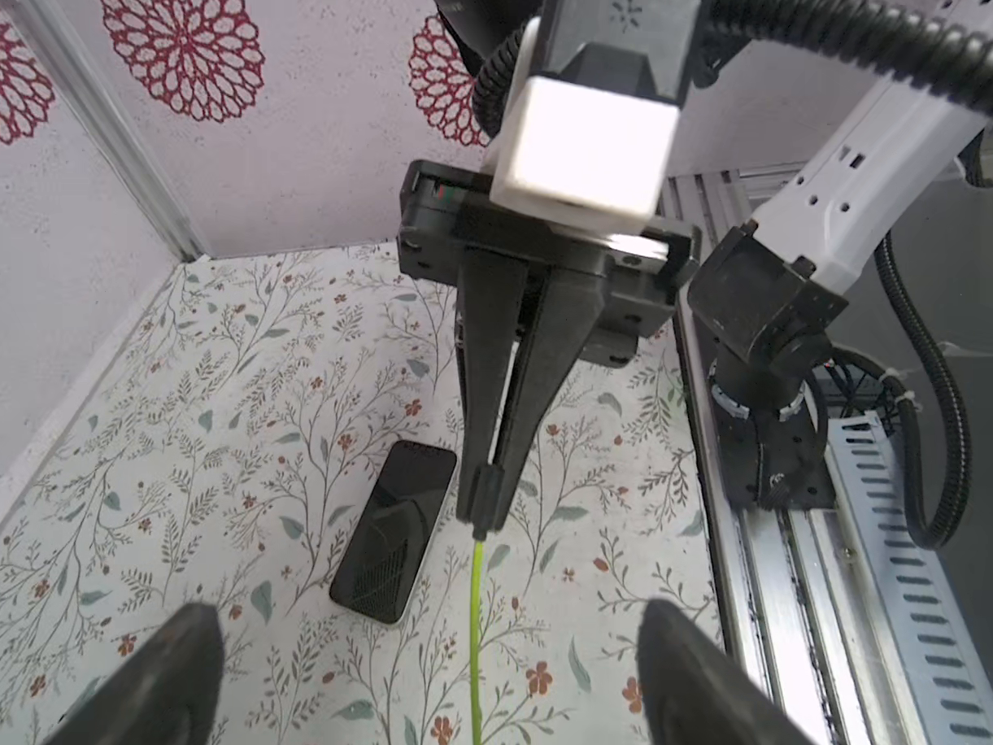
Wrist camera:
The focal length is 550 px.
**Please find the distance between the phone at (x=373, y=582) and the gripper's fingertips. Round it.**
38 cm

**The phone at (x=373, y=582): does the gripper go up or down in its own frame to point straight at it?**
down

